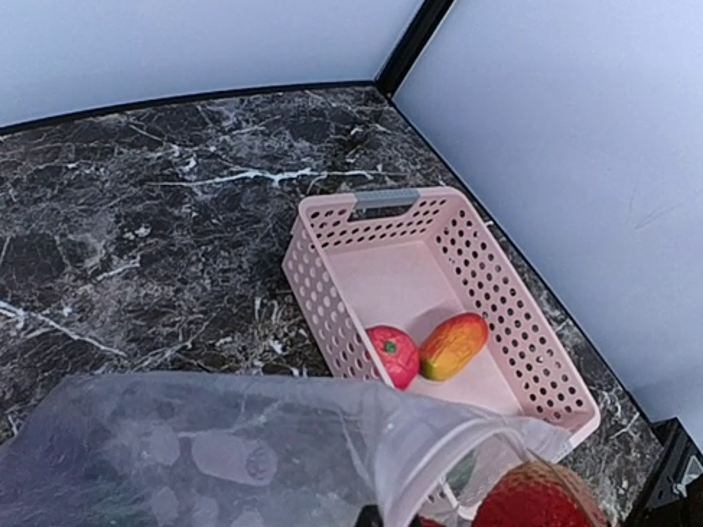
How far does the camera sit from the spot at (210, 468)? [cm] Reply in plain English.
The range from the camera to the spot at (210, 468) is 34.3 centimeters.
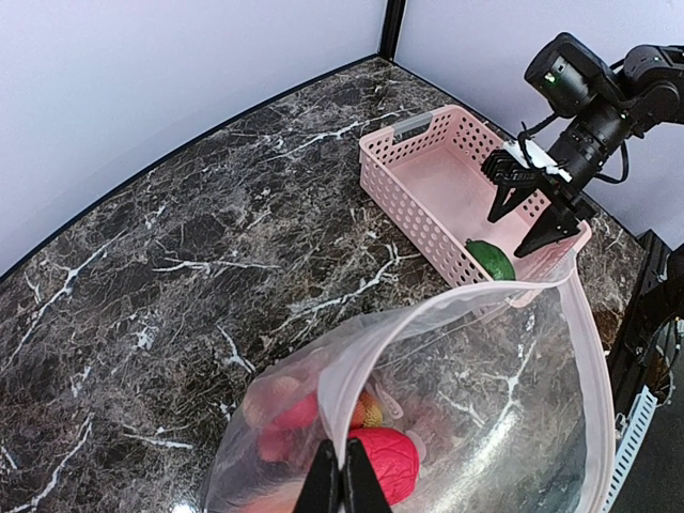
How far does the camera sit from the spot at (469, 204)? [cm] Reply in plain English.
The range from the camera to the spot at (469, 204) is 53.3 centimeters.
